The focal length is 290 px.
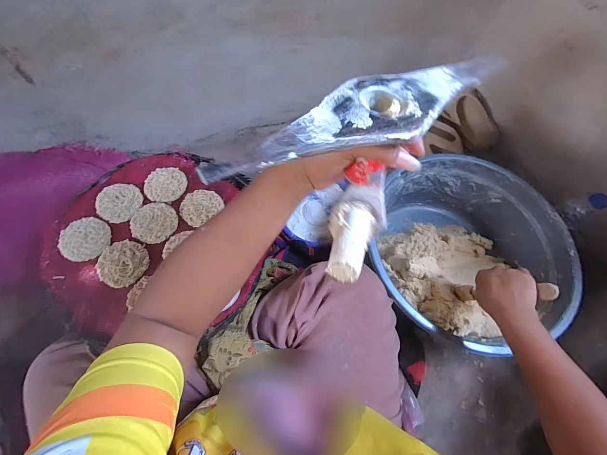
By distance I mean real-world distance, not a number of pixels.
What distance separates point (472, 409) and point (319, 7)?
0.913 m

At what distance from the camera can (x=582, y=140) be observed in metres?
0.704

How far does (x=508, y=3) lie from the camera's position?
743 millimetres

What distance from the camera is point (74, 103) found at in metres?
0.609

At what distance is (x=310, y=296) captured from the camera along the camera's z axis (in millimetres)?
505

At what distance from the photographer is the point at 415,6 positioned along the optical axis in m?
0.690

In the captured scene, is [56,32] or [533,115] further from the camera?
[533,115]

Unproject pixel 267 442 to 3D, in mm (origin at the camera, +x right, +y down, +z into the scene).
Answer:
(-34, 196, 272)

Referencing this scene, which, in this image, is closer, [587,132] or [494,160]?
[587,132]

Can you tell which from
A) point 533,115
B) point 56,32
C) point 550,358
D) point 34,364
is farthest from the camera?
point 533,115

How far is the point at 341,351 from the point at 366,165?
1.073 feet

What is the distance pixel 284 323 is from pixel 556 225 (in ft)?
1.955

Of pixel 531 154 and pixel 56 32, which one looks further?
pixel 531 154

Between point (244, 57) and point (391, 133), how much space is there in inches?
23.54

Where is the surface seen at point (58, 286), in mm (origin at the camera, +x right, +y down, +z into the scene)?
(-384, 92, 454)

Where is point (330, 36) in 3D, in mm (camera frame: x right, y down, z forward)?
(64, -453, 691)

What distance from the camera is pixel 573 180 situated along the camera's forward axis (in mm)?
743

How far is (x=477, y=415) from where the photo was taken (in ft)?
2.075

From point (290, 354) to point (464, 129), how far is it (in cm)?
85.1

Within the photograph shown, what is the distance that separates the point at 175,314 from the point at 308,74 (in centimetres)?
69.1

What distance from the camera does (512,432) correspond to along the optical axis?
23.98 inches

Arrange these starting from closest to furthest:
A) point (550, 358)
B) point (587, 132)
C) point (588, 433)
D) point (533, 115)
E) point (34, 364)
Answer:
point (588, 433)
point (550, 358)
point (34, 364)
point (587, 132)
point (533, 115)

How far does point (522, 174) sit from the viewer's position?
0.841 meters
